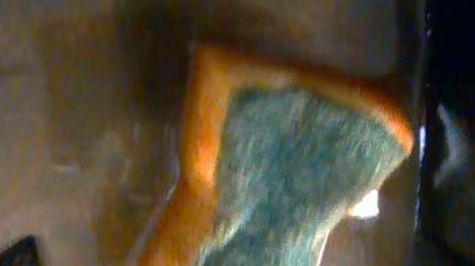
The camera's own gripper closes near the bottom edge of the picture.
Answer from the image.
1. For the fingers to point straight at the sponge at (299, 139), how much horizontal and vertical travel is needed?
0.6 inches right and 1.0 inches up
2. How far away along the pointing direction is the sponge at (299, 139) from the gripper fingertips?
approximately 0.4 inches
